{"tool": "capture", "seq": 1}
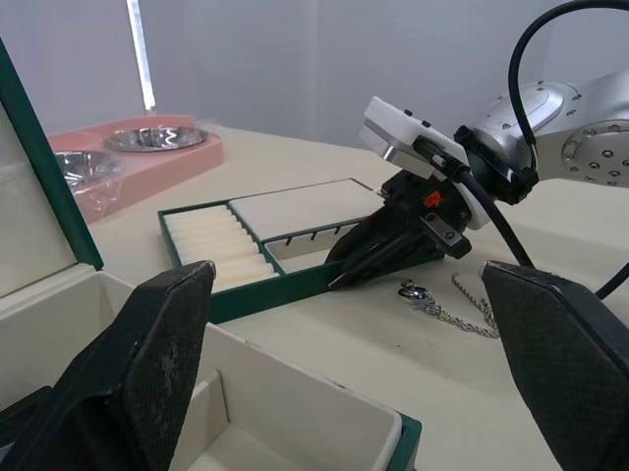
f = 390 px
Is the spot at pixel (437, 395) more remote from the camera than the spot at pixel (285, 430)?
Yes
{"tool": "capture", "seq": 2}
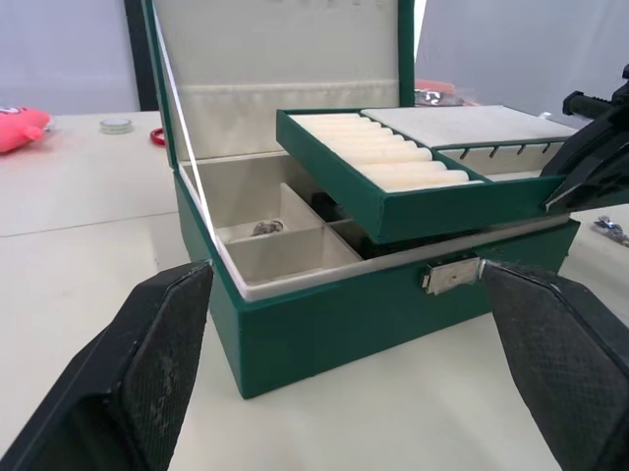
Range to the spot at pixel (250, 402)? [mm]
188 mm
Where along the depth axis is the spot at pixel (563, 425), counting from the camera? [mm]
70 mm
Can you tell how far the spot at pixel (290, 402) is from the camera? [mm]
189 mm
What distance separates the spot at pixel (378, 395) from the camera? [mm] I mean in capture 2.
196 mm
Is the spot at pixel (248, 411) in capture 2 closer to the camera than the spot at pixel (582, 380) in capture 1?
No
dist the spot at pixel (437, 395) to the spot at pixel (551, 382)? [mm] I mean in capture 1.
144 mm
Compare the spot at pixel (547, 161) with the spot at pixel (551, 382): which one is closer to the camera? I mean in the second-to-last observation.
The spot at pixel (551, 382)
